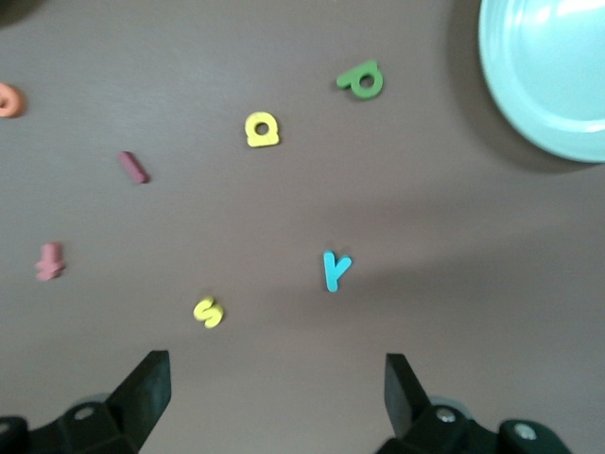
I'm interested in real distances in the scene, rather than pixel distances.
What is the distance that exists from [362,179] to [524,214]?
138 millimetres

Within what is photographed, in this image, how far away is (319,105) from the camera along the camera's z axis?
28.6 cm

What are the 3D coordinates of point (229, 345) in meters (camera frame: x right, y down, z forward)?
(-0.069, 0.107, 0.333)

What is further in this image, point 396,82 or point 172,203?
point 172,203

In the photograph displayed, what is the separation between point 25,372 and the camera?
1.130 ft

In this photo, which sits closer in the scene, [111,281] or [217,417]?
[111,281]

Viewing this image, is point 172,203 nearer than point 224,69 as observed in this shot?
No

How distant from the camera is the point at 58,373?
0.34 metres

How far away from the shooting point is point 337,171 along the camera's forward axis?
297 mm

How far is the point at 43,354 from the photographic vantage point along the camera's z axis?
1.114 feet

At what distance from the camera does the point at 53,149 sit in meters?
0.30

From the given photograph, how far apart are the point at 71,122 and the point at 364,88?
0.773 ft

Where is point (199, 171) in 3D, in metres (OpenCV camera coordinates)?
(-0.086, -0.046, 0.299)

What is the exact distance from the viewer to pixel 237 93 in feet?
0.94

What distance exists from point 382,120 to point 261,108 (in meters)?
0.10

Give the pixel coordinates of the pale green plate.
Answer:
[557,76]

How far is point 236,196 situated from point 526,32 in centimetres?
25.1

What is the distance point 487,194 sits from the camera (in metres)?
0.30
